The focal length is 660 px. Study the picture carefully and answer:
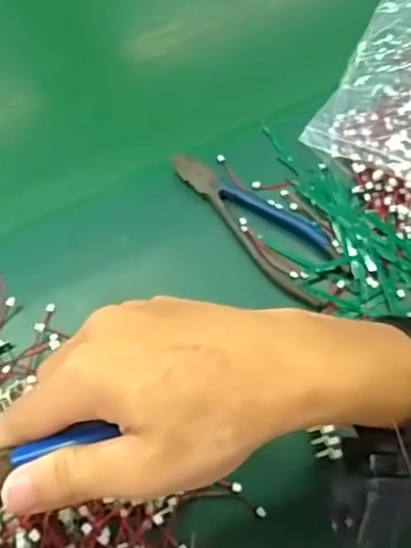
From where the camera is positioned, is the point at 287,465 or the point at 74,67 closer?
the point at 287,465

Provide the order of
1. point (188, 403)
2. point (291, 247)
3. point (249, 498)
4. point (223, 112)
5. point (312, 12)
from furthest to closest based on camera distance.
point (223, 112), point (312, 12), point (291, 247), point (249, 498), point (188, 403)

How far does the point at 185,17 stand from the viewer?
2.045 feet

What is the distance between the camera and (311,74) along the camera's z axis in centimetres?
58.7

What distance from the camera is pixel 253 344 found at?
261 millimetres

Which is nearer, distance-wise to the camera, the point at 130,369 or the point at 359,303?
the point at 130,369

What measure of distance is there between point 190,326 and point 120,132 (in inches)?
17.86

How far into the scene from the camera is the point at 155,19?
2.070 ft

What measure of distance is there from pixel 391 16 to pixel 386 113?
0.112 metres

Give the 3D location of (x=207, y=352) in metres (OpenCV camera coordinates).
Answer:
(0.001, 0.030, 0.258)

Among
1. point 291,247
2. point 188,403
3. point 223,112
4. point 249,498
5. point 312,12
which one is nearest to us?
point 188,403

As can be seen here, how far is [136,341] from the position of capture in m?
0.258

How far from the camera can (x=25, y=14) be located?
2.086 ft

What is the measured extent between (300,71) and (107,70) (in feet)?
0.644

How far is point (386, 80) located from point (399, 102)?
31mm

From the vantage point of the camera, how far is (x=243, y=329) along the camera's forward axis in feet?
0.874

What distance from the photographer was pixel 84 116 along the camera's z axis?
0.676 meters

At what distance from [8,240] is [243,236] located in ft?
0.526

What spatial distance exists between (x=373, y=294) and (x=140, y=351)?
0.224m

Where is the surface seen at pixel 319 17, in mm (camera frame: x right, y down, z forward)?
(102, -230, 571)

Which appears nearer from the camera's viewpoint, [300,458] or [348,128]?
[300,458]

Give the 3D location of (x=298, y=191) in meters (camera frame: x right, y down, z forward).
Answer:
(0.067, -0.059, 0.464)

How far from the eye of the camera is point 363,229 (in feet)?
1.457
